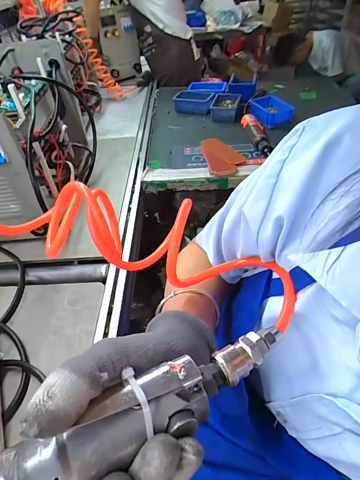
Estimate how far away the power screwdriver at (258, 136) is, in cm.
98.6
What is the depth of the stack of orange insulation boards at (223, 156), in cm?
94.4
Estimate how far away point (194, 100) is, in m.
1.18
